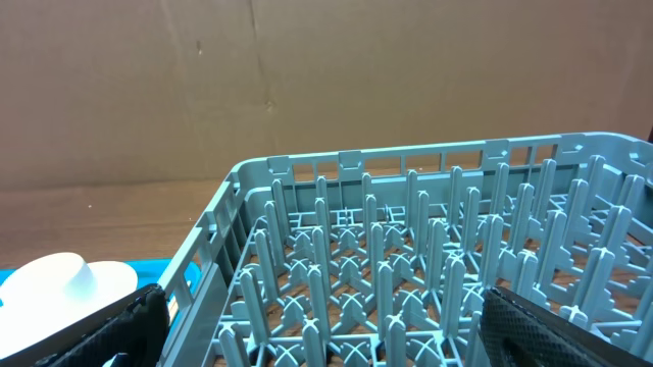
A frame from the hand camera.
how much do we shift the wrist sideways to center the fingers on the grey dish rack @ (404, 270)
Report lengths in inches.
3.4 in to the right.

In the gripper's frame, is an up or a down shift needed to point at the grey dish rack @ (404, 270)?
Down.

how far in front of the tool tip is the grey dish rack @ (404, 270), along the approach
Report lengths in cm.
Roughly 21.6 cm.

